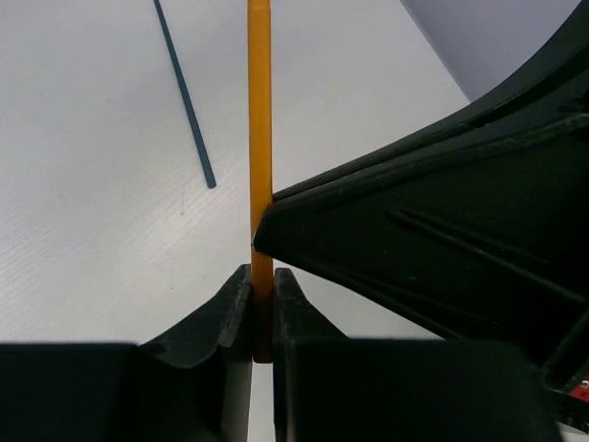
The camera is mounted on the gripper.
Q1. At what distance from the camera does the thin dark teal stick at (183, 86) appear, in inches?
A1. That's 13.8 in.

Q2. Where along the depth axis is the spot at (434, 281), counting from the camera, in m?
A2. That's 0.099 m.

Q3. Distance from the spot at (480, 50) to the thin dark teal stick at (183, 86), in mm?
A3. Best guess: 400 mm.

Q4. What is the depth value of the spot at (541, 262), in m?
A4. 0.092 m.

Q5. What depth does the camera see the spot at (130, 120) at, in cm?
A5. The camera is 32.6 cm from the spot at (130, 120).

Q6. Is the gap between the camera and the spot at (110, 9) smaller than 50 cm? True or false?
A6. True

